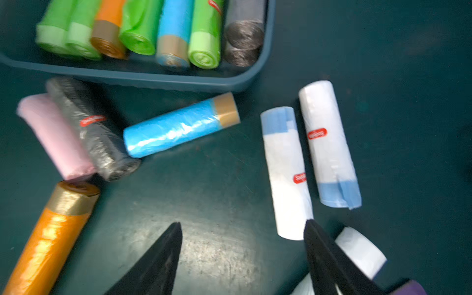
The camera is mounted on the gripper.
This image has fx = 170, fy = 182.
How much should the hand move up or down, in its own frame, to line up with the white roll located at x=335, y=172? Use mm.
You'd move 31 mm down.

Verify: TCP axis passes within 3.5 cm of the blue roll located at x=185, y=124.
no

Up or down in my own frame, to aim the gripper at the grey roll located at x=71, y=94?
Go up.

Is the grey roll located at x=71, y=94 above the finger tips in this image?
Yes.

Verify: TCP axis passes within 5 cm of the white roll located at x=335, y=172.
no

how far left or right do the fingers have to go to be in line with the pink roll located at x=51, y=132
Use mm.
It comes to 256 mm to the left.

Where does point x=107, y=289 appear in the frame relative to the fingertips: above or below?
Point x=107, y=289 appears below the fingertips in the frame.

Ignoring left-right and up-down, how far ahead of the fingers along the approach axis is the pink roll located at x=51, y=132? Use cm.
14.2 cm more.

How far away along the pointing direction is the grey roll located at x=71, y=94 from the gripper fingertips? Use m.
0.167 m more.

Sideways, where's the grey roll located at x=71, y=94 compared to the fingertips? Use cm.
My estimate is 23.2 cm to the left.

